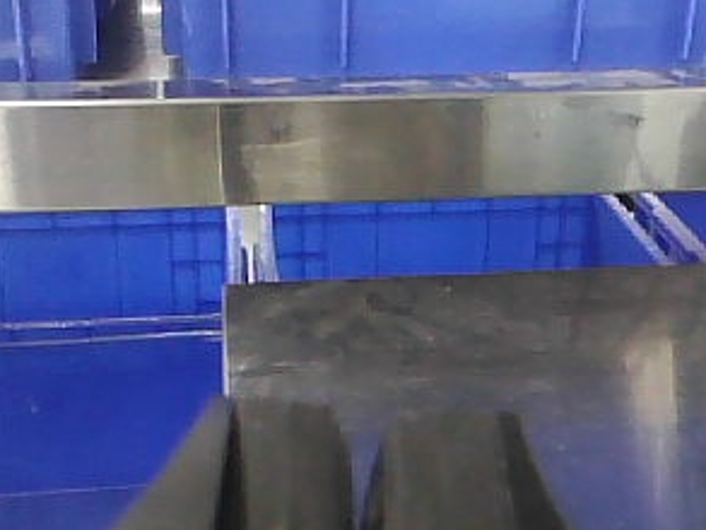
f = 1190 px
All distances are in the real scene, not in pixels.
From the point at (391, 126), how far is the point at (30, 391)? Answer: It's about 62.5 centimetres.
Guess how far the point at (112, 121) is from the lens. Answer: It's about 60.0 centimetres away.
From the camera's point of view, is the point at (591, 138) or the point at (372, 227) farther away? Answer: The point at (372, 227) sits farther back.
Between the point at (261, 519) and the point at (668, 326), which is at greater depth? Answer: The point at (668, 326) is more distant.
